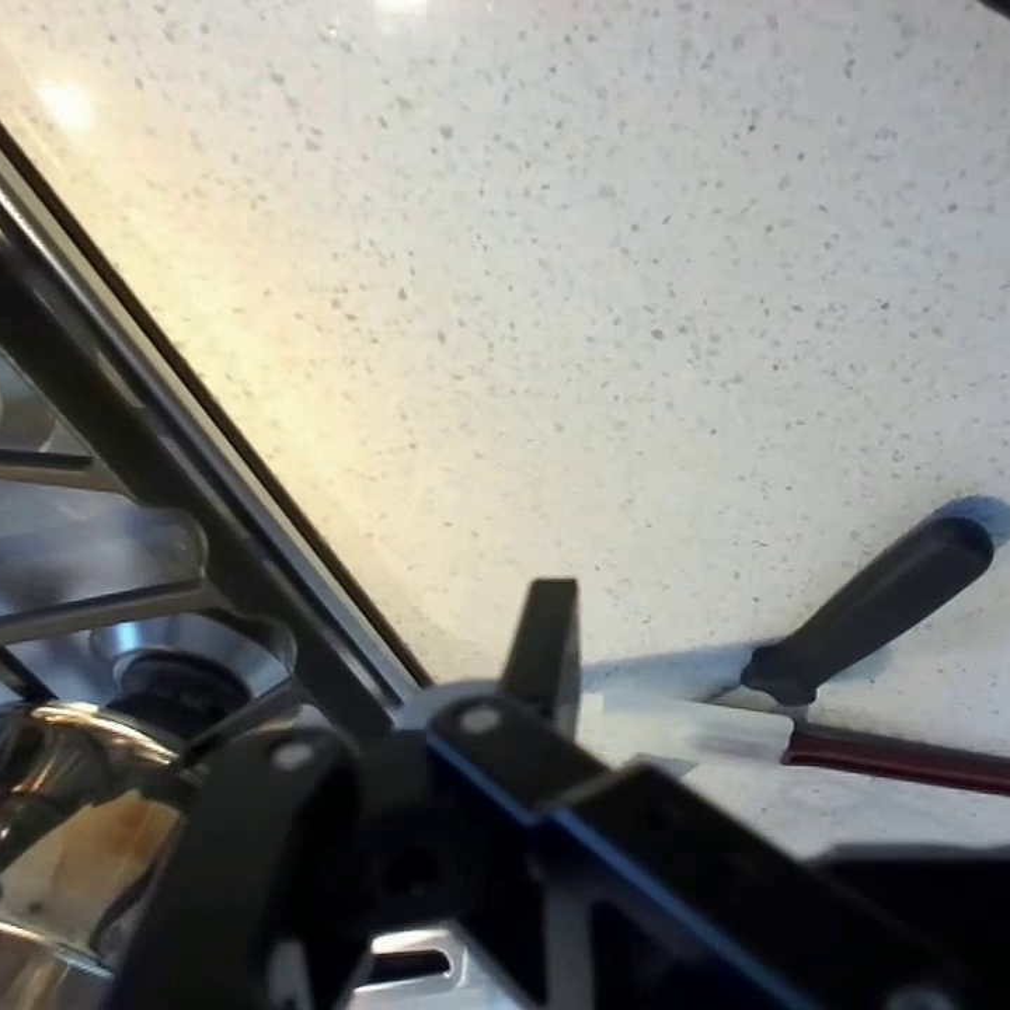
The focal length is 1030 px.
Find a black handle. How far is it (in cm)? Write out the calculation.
Location: (927, 566)
Endpoints: (847, 584), (889, 642)
Span in the image = √((889 − 847)² + (642 − 584)²) = 72 px
Physical span ≈ 2.9 cm
Depth = focal length × physical span / span in the image = 1030 × 2.9 / 72 = 41.5 cm
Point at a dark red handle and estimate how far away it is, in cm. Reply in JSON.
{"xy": [878, 755], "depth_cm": 47.7}
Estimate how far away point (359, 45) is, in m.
0.294
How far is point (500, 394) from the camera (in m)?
0.375
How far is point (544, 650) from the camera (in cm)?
13.4
